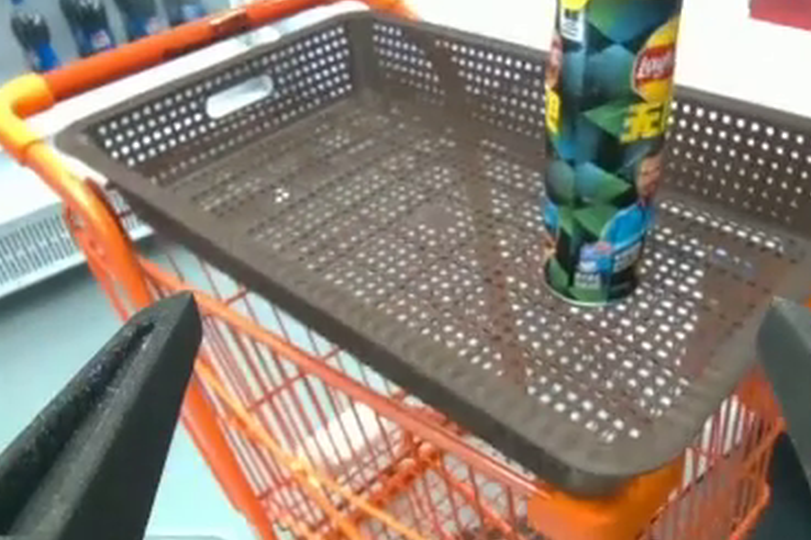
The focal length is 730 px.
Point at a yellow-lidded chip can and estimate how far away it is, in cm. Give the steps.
Position in the image: (609, 73)
Opposite edges: (545, 121), (663, 133)
Span in pixels = √((663 − 545)² + (133 − 121)²) = 119 px
True span ≈ 6.8 cm
Depth = focal length × true span ÷ span in pixels = 730 × 6.8 ÷ 119 = 41.7 cm
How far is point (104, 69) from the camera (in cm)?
62.8
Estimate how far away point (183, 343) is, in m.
0.117
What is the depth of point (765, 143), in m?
0.531
